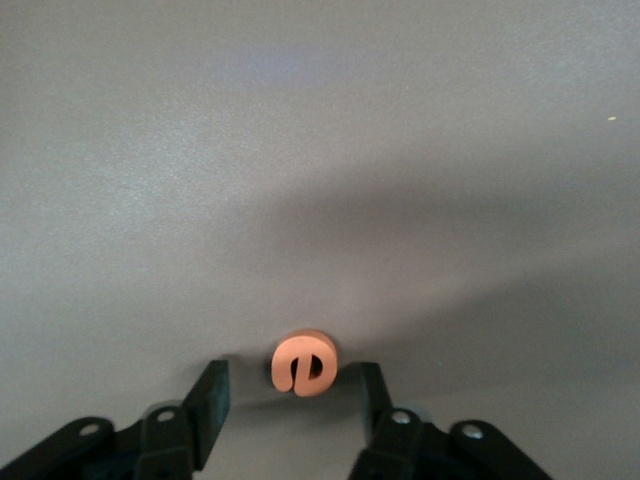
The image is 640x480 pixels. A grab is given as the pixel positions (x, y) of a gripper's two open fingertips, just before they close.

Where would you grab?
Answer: [[246, 349], [364, 370]]

